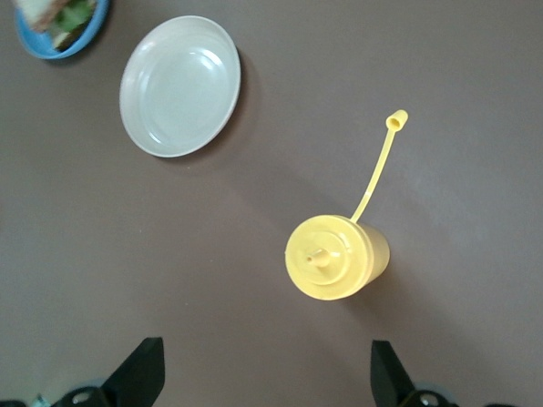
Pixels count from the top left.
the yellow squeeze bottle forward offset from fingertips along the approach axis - 8.5 cm.
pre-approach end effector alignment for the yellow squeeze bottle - 4.0 cm to the right, 2.6 cm up.
